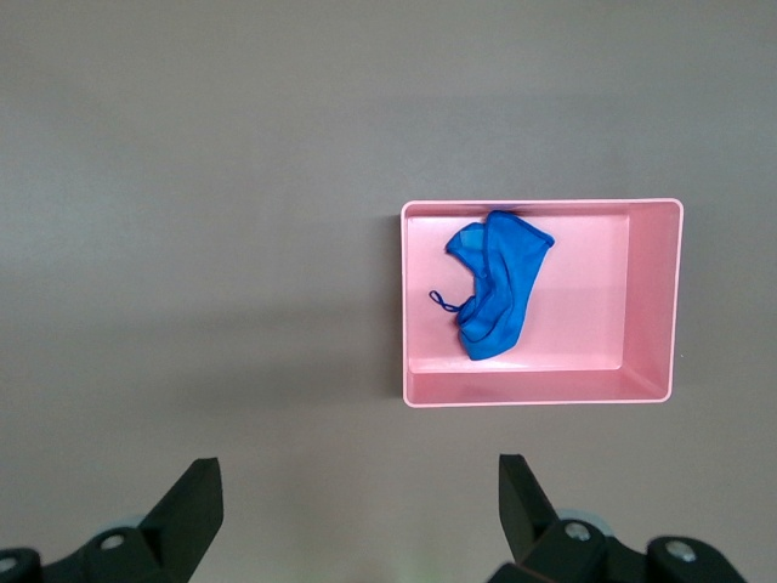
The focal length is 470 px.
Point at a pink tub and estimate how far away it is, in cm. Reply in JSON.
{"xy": [597, 337], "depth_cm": 64.8}
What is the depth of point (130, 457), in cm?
67.2
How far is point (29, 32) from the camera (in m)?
0.59
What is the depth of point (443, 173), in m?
0.62
